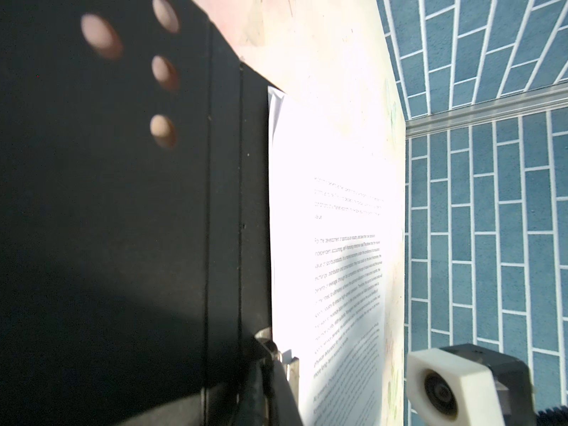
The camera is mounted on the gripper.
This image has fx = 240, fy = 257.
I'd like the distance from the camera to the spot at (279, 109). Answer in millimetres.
126 millimetres
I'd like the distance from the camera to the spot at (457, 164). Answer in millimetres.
630 millimetres
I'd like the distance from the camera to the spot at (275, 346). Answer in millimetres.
102 millimetres
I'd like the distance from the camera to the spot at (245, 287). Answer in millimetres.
93 millimetres
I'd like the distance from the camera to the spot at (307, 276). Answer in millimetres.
142 millimetres
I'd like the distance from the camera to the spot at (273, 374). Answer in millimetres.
78 millimetres
